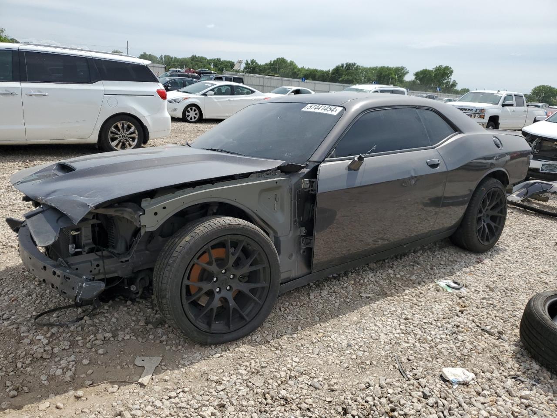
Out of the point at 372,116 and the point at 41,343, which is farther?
the point at 372,116

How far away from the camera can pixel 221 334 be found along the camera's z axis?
2.75m

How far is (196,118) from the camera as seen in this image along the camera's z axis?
547 inches

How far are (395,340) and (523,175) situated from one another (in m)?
2.97

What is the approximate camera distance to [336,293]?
3.57m

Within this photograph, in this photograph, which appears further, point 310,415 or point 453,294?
point 453,294

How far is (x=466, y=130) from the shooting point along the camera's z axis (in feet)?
14.2

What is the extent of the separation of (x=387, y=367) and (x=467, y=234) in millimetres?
2205

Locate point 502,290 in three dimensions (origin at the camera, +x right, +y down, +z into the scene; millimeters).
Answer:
(2017, 730, 3861)

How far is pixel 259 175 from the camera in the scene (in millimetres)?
2912

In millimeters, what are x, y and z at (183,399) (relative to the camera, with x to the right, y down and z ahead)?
(-515, 1037, 2338)

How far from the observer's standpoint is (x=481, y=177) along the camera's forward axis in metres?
4.29

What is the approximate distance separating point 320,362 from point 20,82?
22.0 ft

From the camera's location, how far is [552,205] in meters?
6.98

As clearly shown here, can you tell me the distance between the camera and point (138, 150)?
346 cm

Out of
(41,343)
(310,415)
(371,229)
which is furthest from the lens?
(371,229)

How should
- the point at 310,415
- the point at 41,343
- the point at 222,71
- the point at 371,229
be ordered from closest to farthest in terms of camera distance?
the point at 310,415
the point at 41,343
the point at 371,229
the point at 222,71

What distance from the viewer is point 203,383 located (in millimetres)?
2465

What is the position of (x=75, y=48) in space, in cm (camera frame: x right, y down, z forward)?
(-357, -282, 756)

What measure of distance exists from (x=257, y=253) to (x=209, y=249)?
1.12ft

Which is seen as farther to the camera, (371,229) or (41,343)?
(371,229)

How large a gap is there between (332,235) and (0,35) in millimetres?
23608

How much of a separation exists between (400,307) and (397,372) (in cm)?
83
